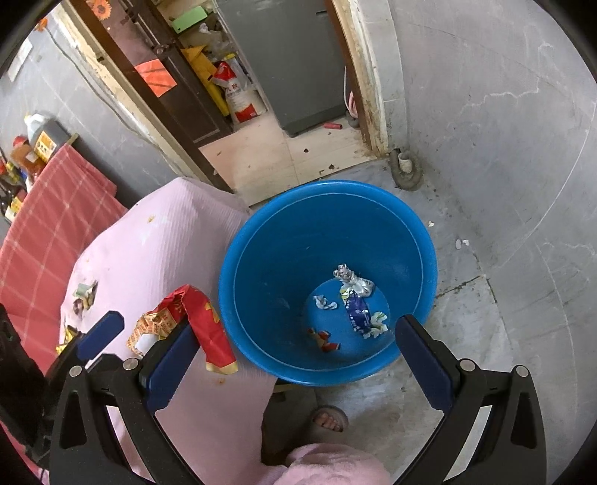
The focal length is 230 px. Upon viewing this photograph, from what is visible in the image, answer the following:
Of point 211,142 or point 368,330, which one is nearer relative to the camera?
point 368,330

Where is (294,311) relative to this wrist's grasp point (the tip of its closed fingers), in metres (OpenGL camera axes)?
(-0.005, -0.096, -0.345)

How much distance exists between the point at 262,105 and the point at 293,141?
56.4 centimetres

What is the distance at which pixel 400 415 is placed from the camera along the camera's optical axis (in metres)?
0.437

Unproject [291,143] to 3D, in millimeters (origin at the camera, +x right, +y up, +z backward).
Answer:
(-22, 539, -1089)

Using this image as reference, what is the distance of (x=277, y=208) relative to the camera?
13.24 inches

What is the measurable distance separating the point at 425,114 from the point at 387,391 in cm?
81.0

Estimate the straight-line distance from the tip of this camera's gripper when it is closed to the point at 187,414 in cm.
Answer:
18.9

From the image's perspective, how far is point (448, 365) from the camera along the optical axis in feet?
0.201

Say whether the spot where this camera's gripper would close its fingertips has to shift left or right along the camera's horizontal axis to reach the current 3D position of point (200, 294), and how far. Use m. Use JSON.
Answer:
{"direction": "left", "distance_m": 0.047}

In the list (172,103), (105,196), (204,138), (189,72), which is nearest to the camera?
(105,196)

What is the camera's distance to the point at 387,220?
29.6cm

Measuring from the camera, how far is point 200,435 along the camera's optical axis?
0.178m

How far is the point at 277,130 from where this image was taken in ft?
3.951

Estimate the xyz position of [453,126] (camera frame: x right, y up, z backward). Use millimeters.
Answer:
(413, 321, -432)

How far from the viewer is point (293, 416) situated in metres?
0.521

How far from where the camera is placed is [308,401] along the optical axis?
53.3cm

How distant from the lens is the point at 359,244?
15.76 inches

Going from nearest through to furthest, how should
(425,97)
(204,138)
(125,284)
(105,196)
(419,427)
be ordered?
(125,284) → (419,427) → (425,97) → (105,196) → (204,138)

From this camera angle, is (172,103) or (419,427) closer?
(419,427)

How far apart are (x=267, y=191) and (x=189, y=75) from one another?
0.945 meters

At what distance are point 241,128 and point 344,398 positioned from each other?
157.4cm

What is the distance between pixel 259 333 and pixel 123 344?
177 millimetres

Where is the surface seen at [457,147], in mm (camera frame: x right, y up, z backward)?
(435, 276, -462)

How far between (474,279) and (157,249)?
2.501ft

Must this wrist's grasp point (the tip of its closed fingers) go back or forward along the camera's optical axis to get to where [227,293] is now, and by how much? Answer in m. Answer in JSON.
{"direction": "forward", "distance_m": 0.153}

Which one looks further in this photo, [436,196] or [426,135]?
[436,196]
